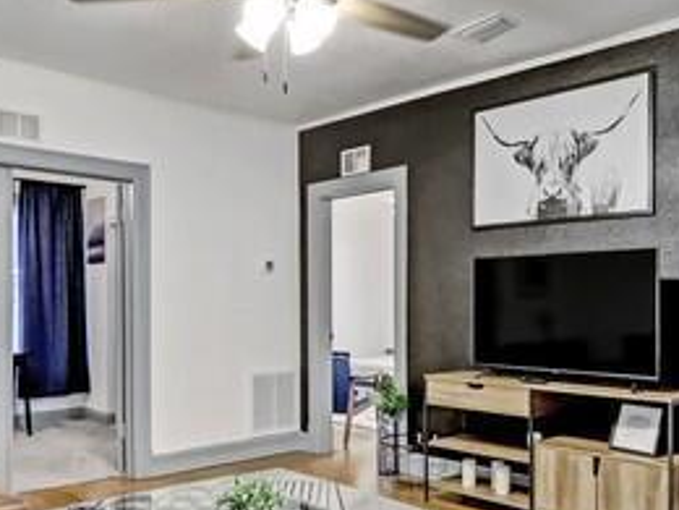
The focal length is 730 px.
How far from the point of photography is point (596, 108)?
415 centimetres

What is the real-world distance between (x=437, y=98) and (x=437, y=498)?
2.65 m

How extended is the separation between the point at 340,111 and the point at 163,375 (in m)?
2.38

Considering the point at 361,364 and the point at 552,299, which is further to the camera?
the point at 361,364

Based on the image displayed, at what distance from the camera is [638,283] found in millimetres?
3735

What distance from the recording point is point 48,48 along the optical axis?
427 cm

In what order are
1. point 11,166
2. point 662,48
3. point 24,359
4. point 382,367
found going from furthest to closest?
point 382,367 > point 24,359 > point 11,166 > point 662,48

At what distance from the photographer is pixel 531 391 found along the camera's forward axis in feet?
12.7

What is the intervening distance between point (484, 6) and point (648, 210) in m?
1.39

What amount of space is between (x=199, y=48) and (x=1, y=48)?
3.80 feet

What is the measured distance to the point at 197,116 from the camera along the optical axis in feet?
17.9

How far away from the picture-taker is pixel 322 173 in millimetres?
5903

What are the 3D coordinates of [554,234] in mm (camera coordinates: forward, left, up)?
(4332, -1285, 116)

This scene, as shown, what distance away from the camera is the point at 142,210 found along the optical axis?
5126 mm

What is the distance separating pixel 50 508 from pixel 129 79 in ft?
8.96

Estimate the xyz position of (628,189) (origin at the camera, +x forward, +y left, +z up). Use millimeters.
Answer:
(3998, -1583, 350)

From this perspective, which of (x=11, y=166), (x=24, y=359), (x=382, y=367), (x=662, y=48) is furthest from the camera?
(x=382, y=367)

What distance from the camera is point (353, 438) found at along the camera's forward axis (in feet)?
21.4

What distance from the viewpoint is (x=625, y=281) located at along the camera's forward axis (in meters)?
3.79

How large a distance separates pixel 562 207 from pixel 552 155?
1.06 ft

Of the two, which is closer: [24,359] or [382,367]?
[24,359]

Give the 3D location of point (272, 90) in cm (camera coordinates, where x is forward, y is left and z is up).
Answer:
(509, 45, 112)

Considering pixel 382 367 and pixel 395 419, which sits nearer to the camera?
pixel 395 419
